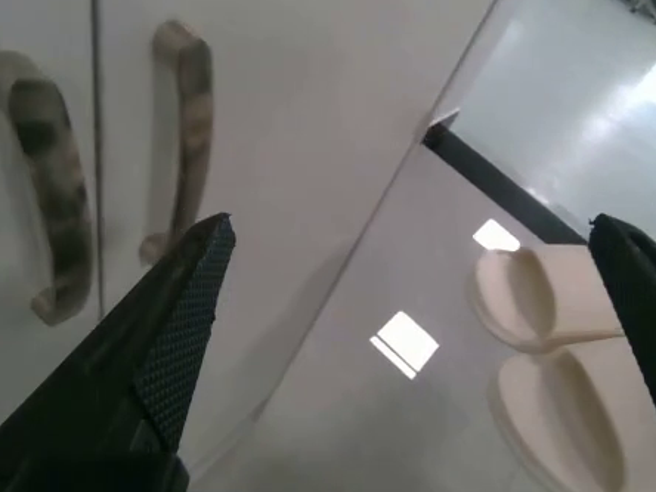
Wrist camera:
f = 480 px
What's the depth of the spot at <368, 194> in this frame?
43.0 cm

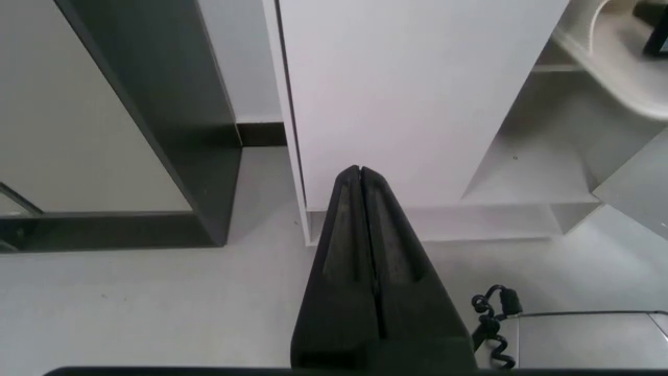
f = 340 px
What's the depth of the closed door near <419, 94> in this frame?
40.2 cm

